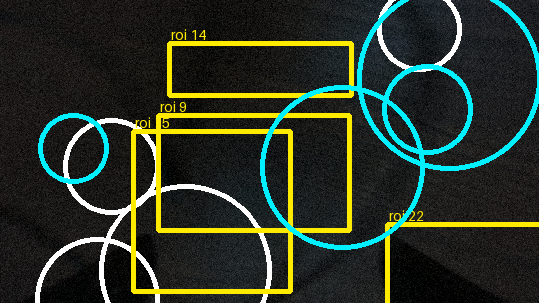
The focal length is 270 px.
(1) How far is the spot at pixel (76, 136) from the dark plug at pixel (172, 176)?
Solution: About 7.1 centimetres.
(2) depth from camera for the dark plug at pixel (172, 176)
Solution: About 19.0 centimetres.
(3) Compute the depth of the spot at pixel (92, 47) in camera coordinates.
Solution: About 16.2 centimetres.
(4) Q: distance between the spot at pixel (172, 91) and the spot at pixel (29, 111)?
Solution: About 10.3 centimetres.
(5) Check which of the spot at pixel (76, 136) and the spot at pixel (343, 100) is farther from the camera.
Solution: The spot at pixel (76, 136).
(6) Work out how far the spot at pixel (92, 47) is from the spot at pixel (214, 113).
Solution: About 8.2 centimetres.
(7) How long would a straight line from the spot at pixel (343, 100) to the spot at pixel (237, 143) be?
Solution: About 7.1 centimetres.
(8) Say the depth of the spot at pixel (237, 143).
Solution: About 17.7 centimetres.
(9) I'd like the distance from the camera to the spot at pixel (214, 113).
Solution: About 17.1 centimetres.
